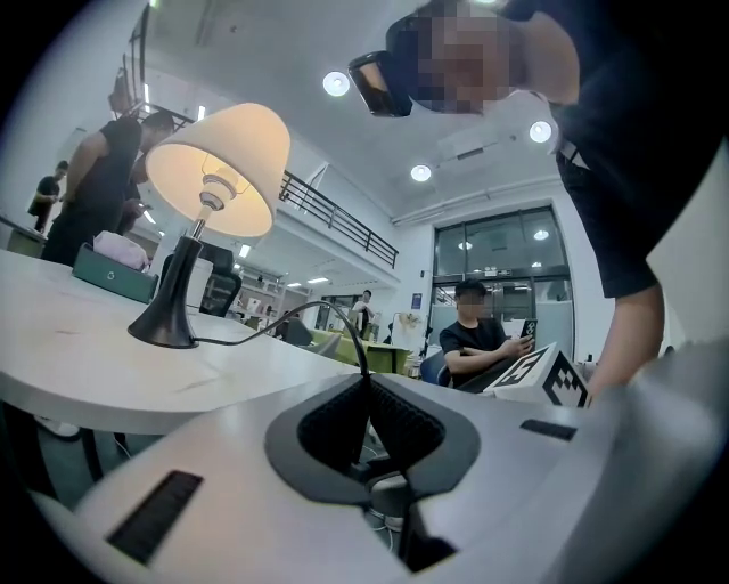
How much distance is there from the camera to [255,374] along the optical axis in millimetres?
154

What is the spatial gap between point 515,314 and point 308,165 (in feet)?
21.591

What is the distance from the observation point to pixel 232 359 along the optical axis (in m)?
0.175

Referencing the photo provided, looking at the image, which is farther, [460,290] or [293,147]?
[293,147]

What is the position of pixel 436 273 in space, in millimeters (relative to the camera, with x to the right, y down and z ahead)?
(2103, -545, 4808)

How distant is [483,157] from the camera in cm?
310.1

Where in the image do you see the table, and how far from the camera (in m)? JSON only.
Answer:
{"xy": [227, 375], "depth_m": 0.127}

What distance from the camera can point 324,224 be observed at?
12.318 ft

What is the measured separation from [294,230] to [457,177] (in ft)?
14.594

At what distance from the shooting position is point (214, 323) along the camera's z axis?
406mm

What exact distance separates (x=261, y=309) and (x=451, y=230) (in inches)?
216.55

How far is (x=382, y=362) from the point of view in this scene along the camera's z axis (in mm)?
1674

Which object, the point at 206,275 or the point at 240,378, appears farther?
the point at 206,275

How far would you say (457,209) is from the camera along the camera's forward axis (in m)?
4.408

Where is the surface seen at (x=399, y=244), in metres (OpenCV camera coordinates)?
(1.154, -1.583, 5.613)

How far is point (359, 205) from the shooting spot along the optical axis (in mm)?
4636

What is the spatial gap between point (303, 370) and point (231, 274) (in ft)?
3.609

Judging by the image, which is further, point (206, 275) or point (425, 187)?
point (425, 187)
